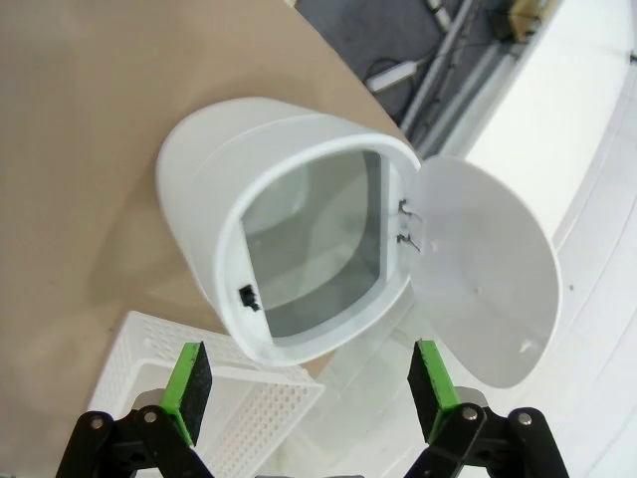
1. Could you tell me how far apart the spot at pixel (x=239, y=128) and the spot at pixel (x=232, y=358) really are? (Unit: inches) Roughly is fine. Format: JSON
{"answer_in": 8}
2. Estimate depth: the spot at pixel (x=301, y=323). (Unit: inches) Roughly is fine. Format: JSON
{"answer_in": 9}
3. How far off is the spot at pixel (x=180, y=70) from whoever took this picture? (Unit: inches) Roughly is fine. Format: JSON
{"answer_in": 9}
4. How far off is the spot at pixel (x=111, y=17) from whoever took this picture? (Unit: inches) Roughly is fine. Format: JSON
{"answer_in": 7}
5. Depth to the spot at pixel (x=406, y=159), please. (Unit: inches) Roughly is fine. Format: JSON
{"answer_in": 7}
